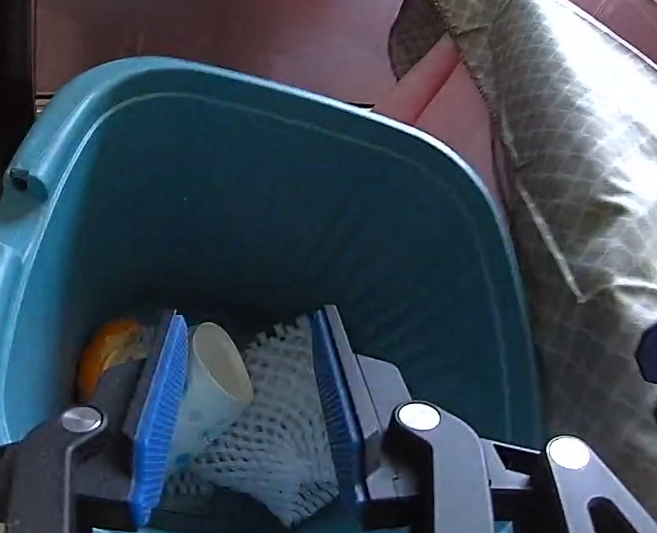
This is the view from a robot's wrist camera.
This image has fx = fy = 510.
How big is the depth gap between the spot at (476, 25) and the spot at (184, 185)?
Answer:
around 87 millimetres
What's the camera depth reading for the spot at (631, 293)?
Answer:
around 158 millimetres
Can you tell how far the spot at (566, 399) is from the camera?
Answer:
around 166 millimetres
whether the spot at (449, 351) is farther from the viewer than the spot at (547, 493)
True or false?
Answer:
true
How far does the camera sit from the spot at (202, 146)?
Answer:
around 223 millimetres
